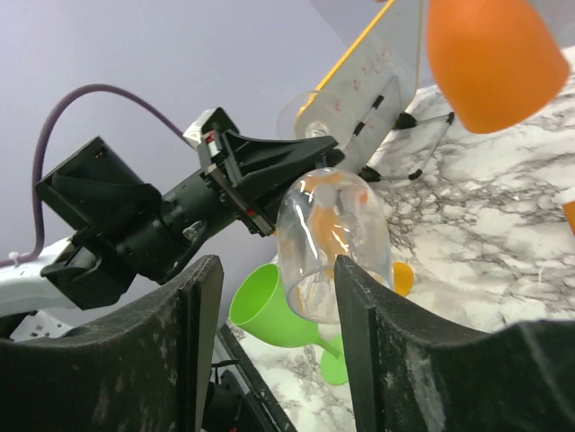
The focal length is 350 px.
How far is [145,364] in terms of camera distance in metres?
0.072

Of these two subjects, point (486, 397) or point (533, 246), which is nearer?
point (486, 397)

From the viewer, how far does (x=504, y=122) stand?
266 mm

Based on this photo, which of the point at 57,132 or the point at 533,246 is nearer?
the point at 533,246

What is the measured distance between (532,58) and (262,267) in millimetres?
332

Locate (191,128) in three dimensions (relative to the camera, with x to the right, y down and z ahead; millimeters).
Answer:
(-99, -91, 353)

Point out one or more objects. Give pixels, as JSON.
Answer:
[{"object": "glass bowl", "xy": [332, 238]}]

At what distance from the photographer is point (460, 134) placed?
60.5 cm

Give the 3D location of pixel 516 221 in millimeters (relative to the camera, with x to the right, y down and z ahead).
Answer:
(270, 4, 416)

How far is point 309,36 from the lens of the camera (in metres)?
0.848

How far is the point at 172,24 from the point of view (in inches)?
28.18

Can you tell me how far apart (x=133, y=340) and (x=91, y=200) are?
0.807 feet

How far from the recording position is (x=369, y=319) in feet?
0.269

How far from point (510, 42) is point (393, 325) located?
0.253 metres

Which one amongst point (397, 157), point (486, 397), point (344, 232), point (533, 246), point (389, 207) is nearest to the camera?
point (486, 397)

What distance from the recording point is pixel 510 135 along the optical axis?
0.516m

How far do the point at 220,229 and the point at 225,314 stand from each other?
55.3cm

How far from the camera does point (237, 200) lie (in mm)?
274
